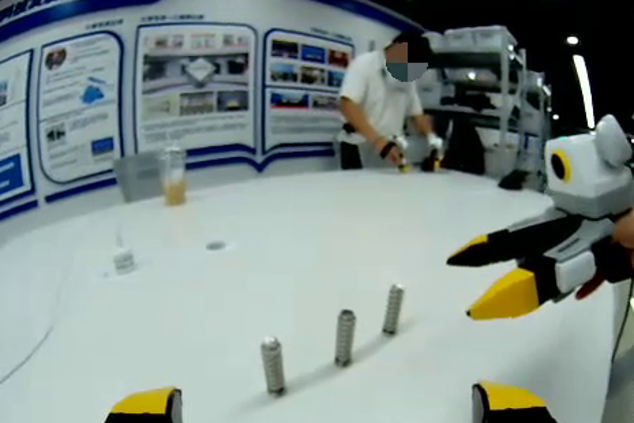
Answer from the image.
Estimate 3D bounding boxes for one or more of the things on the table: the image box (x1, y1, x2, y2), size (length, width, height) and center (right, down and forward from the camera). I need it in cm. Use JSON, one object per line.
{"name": "silver metal spring", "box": [260, 337, 285, 396], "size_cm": [1.4, 0.7, 5.6], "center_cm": [-3.3, 12.1, 19.6]}
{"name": "silver metal spring", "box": [334, 310, 356, 367], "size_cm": [1.5, 0.6, 5.6], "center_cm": [2.4, 11.2, 23.0]}

